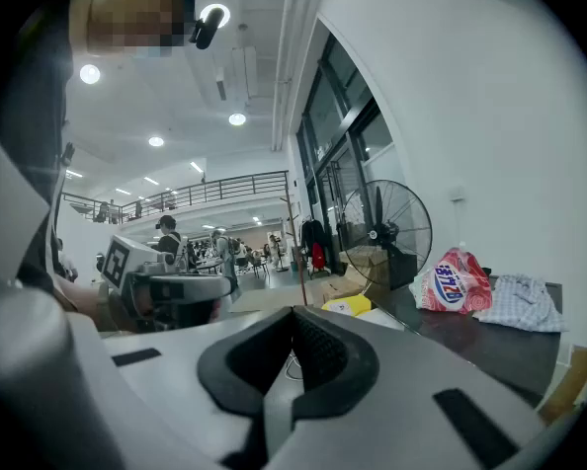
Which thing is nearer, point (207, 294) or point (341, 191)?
point (207, 294)

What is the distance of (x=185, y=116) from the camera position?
3.27 m

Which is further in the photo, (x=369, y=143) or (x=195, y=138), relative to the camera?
(x=195, y=138)

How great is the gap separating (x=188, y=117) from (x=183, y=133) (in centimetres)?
58.8

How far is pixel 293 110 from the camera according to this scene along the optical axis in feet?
11.17

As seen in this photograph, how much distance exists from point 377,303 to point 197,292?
58.8cm

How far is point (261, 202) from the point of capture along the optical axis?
5.04m

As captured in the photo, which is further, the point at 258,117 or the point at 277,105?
the point at 258,117

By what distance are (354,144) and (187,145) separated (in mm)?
5231

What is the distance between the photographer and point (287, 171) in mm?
5193

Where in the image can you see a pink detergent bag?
(456, 281)

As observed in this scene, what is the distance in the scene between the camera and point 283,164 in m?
5.20

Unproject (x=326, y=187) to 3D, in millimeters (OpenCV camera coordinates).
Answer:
(778, -1132, 3377)

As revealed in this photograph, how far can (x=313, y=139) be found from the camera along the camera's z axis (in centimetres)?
364.3

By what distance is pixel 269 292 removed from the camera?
3.06 m

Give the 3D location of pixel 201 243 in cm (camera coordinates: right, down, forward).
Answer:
(-316.4, 28.7, 464.1)

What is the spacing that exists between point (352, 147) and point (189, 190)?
5.53 metres

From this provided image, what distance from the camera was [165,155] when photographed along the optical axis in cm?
385.6
